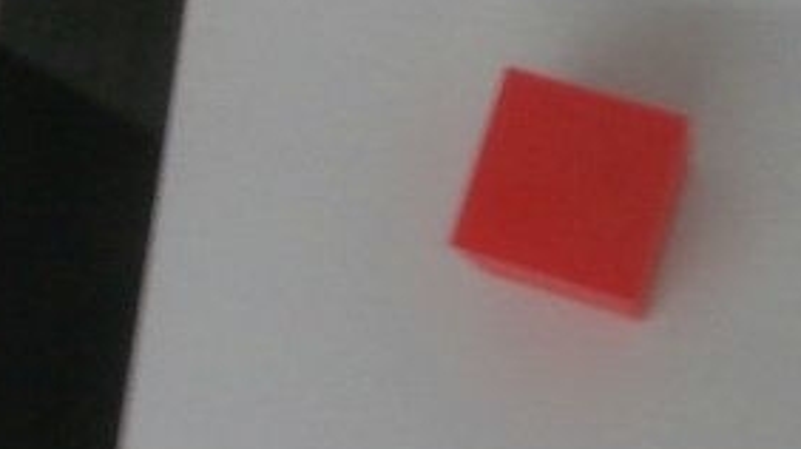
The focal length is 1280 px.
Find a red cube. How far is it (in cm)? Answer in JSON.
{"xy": [586, 152], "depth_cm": 32.3}
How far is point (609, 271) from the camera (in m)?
0.32
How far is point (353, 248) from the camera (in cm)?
38.1
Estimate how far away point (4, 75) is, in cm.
45.0
